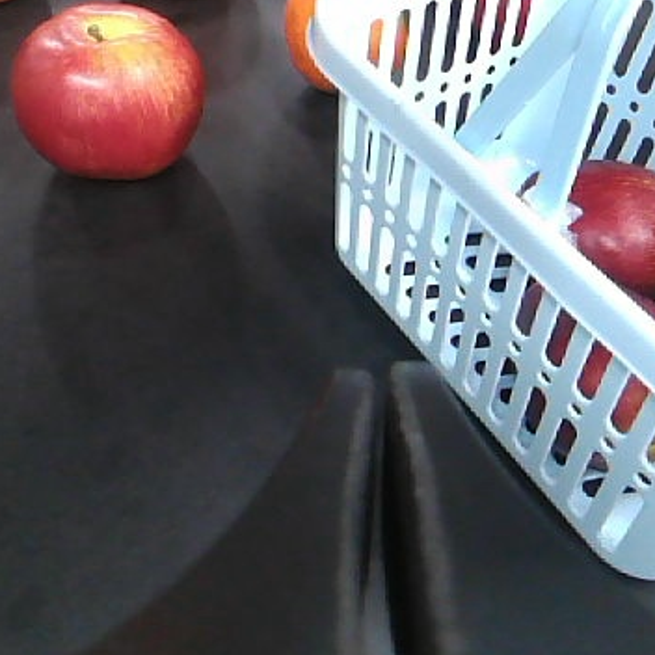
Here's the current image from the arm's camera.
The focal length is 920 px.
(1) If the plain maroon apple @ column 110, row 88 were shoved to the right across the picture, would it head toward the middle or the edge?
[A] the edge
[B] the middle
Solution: B
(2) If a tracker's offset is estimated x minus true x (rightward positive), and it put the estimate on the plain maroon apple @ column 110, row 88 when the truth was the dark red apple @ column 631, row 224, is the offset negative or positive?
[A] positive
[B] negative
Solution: B
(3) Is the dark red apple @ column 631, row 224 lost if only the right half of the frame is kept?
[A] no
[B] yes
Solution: A
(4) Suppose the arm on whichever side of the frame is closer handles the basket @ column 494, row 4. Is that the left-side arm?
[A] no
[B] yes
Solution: A
